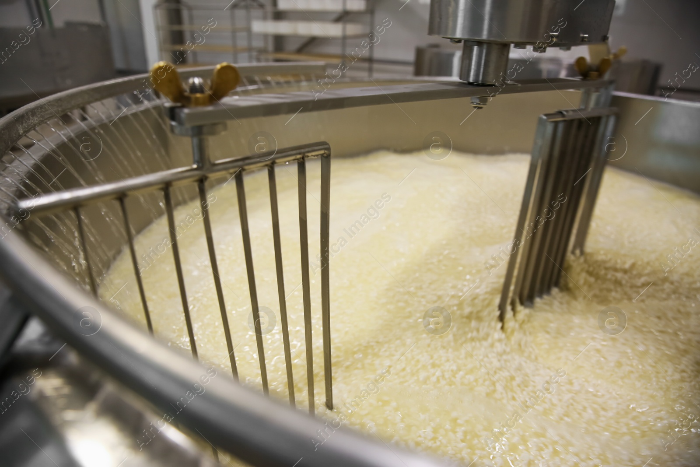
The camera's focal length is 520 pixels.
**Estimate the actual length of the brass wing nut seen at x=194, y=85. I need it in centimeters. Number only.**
7.7

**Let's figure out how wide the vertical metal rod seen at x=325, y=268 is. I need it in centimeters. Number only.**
1.0

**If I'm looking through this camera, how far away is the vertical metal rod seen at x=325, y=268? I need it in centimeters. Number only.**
59.9

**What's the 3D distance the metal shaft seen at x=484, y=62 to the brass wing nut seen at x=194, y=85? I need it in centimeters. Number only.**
40.3

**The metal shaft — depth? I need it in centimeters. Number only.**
68.9

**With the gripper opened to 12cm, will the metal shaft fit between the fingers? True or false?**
true

